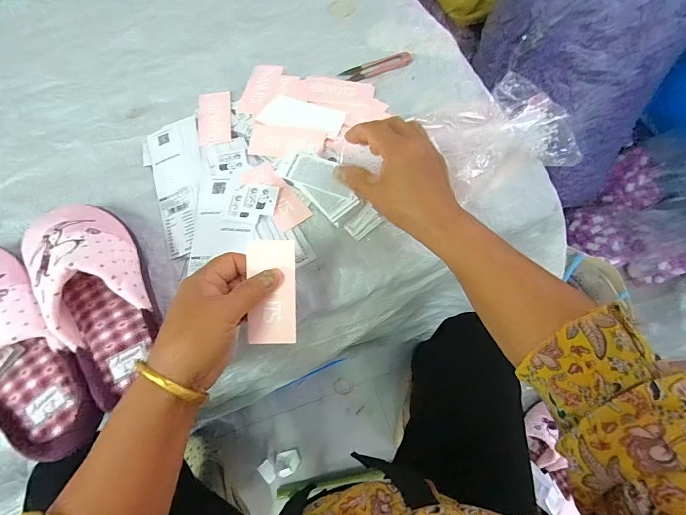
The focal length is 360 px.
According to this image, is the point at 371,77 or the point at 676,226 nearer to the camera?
the point at 371,77

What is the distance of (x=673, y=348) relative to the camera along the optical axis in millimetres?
915

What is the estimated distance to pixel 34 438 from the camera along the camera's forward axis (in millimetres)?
317

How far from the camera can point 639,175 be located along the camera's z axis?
0.909 meters

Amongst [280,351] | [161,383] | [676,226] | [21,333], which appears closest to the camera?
[161,383]

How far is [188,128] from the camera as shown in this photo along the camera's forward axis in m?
0.480

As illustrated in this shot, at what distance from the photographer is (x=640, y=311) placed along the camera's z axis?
0.938 m

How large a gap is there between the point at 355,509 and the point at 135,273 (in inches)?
11.85

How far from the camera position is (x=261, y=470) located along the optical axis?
77.7cm

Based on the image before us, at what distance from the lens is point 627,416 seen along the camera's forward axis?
0.823 ft

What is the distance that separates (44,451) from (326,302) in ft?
0.917

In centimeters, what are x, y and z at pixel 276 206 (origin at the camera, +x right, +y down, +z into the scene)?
(-7.9, -6.1, 43.1)

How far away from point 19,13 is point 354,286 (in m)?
0.655

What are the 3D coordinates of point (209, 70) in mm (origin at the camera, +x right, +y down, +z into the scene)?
(-191, -267, 519)

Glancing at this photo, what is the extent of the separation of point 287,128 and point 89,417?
377 mm

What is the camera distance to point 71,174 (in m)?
0.462

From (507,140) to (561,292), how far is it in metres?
0.206

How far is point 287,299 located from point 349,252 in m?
0.109

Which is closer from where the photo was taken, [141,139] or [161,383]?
[161,383]

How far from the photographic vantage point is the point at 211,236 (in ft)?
1.370

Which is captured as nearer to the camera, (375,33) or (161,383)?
(161,383)

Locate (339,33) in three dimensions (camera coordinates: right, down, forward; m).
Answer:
(-0.006, -0.330, 0.538)

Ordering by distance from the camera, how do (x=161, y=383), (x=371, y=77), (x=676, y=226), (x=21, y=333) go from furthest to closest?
1. (x=676, y=226)
2. (x=371, y=77)
3. (x=21, y=333)
4. (x=161, y=383)
